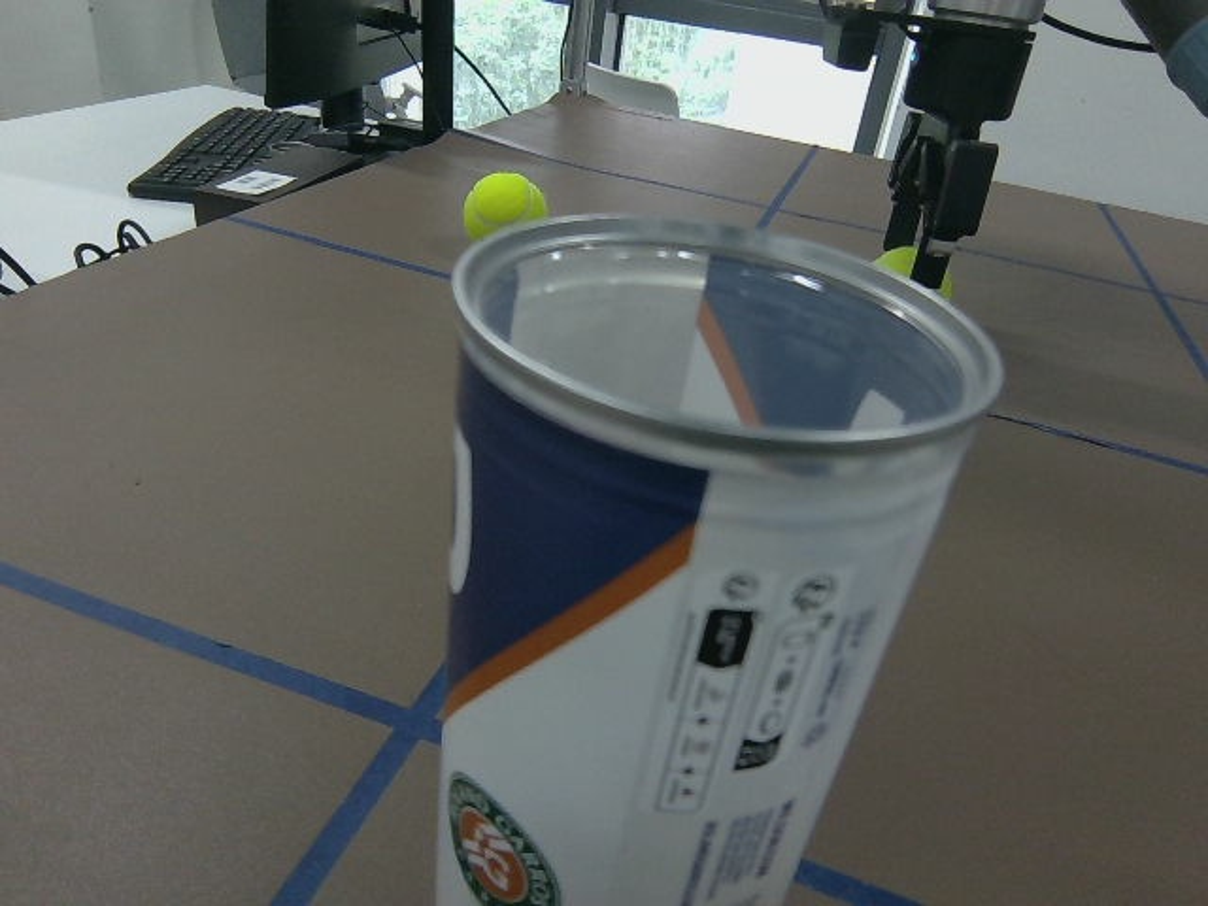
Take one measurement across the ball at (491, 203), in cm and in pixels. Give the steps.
True span ≈ 6.5 cm
Edge pixels: (464, 213), (539, 188)
Apparent span = √((539 − 464)² + (213 − 188)²) = 79 px
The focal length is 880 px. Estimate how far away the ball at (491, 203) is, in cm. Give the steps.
Distance = focal length × true span / apparent span = 880 × 6.5 / 79 = 72.4 cm
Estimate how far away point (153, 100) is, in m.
1.41
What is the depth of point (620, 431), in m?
0.10
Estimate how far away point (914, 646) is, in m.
0.39
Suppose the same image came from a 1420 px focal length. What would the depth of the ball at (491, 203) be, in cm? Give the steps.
Distance = focal length × true span / apparent span = 1420 × 6.5 / 79 = 116.8 cm
